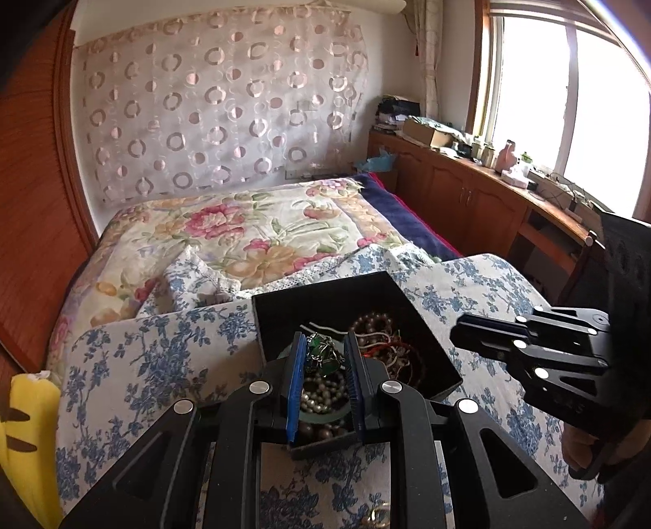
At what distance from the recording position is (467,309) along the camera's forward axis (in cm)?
27.5

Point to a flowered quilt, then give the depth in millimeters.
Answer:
(244, 232), 918 millimeters

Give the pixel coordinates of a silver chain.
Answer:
[324,354]

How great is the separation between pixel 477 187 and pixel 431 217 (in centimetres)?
43.9

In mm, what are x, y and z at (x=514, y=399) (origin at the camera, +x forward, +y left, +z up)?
(175, -197, -136)

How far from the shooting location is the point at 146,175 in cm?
148.4

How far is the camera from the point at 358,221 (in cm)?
103.4

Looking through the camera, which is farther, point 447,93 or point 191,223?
point 447,93

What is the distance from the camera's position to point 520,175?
103.6 centimetres

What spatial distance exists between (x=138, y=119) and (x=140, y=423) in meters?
2.001

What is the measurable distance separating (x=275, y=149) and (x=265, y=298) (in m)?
1.911

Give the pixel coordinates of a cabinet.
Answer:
(468, 196)

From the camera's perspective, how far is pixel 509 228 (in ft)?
3.468

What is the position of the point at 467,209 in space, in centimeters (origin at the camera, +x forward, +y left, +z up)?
(130.6, -84.5, 33.8)

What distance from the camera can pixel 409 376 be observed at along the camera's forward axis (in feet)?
0.606

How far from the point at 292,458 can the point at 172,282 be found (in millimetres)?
609

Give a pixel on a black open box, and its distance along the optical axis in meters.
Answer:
(322, 295), 0.219 meters

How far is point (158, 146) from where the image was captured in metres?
1.407

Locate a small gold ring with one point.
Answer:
[377, 517]

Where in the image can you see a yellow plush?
(25, 424)

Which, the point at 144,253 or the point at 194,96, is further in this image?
the point at 194,96

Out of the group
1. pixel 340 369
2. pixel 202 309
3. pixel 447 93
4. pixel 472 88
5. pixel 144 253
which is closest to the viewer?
pixel 340 369

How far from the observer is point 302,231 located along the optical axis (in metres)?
0.946
